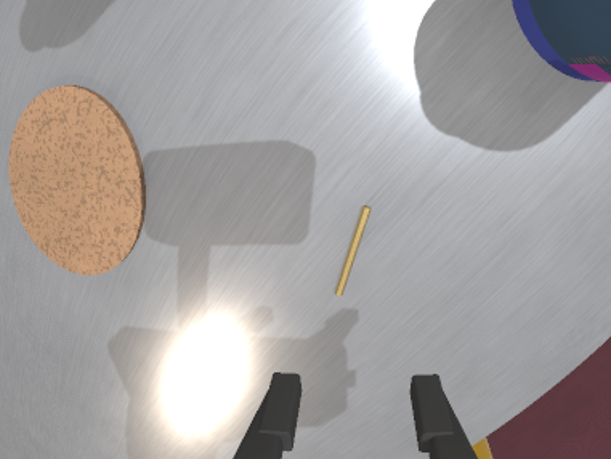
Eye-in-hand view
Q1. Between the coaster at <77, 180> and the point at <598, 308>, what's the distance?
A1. Approx. 279 mm.

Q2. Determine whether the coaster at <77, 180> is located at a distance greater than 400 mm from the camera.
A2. Nope.

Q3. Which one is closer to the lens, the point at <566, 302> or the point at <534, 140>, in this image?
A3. The point at <534, 140>.

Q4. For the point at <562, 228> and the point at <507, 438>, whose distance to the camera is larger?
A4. The point at <507, 438>.

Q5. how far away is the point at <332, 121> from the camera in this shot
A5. Approx. 138 mm.

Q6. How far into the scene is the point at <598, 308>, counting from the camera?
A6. Approx. 151 mm.

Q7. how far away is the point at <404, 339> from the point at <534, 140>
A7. Approx. 112 mm.

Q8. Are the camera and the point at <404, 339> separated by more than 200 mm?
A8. Nope.

